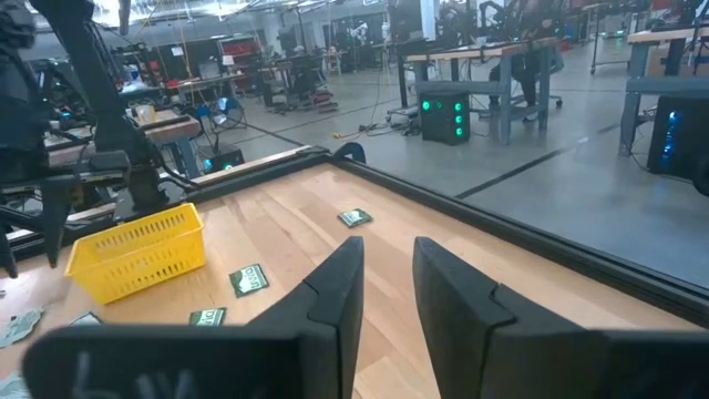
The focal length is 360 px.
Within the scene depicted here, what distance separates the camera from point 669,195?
74.84 inches

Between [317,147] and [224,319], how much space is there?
563mm

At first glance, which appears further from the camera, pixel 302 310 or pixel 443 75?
pixel 443 75

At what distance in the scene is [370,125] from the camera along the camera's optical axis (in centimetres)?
382.7

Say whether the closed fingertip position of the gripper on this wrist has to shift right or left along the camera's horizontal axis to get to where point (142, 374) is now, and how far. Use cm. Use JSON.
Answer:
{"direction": "left", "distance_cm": 3.0}

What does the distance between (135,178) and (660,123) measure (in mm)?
2859

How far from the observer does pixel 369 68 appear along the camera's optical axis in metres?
4.33

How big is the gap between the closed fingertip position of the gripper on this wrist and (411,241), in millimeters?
355

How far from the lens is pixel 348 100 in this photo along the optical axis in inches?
169.38

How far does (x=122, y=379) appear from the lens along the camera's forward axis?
3.4 centimetres

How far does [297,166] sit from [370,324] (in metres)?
0.52

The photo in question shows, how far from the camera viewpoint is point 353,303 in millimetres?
78

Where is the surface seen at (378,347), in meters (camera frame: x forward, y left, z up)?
(0.305, -0.021, -0.128)

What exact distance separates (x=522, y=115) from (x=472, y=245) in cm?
349.5

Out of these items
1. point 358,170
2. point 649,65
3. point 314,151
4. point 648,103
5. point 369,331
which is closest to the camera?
point 369,331

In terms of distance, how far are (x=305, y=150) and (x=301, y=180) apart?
0.500 ft

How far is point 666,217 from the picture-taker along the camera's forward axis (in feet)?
5.63

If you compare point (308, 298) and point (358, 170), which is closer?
point (308, 298)

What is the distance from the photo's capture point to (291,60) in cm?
411.5

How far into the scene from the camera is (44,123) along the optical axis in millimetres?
316

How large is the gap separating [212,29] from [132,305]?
3955 mm

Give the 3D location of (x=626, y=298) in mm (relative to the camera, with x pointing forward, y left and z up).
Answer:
(310, -239, -88)

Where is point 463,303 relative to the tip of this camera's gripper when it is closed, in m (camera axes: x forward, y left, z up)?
(-0.041, -0.010, -0.002)

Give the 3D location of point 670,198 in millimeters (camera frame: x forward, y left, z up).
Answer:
(1865, -1675, -3)

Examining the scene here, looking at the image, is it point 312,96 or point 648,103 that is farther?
point 312,96

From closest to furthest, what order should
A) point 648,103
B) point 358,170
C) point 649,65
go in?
point 358,170
point 649,65
point 648,103

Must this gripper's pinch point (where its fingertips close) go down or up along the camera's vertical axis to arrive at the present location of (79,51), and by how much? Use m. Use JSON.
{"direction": "up", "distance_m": 0.232}
